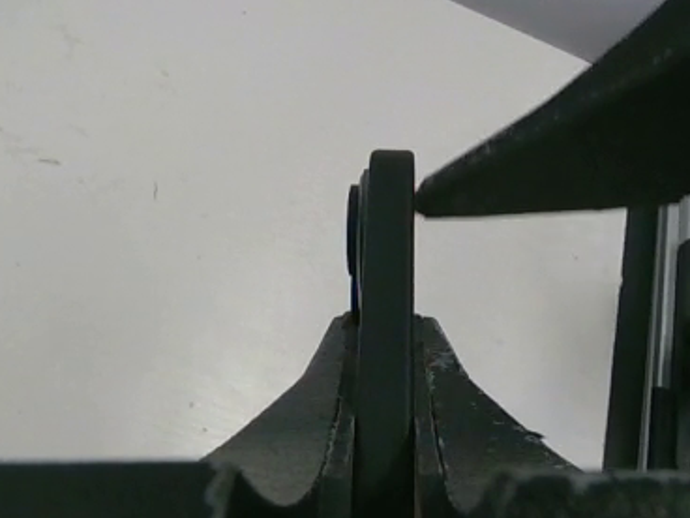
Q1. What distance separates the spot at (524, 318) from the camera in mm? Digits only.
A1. 529

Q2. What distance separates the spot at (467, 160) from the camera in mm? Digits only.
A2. 177

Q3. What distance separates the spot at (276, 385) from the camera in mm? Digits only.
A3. 462

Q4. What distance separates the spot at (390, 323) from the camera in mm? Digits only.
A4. 108

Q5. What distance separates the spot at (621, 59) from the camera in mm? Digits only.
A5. 158

